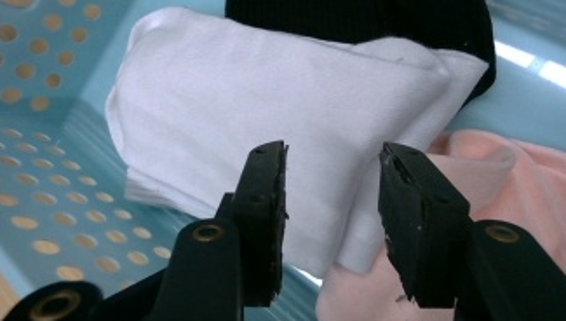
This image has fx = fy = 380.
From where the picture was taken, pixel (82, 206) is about 6.9 in away.
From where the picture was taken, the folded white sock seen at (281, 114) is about 5.8 in away.
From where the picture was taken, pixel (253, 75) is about 5.9 in away.
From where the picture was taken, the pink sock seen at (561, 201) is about 5.0 in away.
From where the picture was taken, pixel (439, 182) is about 3.0 in away.
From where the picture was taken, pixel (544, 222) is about 4.8 in away.
